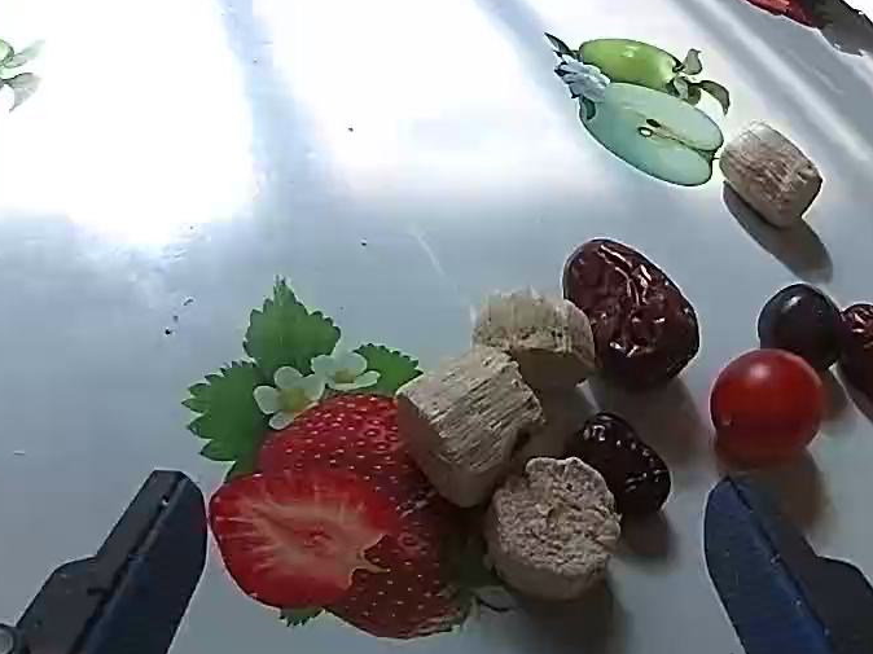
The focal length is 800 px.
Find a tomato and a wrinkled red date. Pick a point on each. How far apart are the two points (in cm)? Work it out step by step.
Tomato: pixel (766, 396), depth ≈ 18.2 cm
Wrinkled red date: pixel (643, 320), depth ≈ 19.1 cm
Offset in the image plane ≈ 3.5 cm
Depth offset = 19.1 - 18.2 = 0.9 cm
Straight-line distance = sqrt(offset in the image plane^2 + depth offset^2) = sqrt(3.5^2 + 0.9^2) = 3.6 cm
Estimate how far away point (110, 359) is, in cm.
18.0
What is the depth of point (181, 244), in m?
0.207
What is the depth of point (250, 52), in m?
0.269
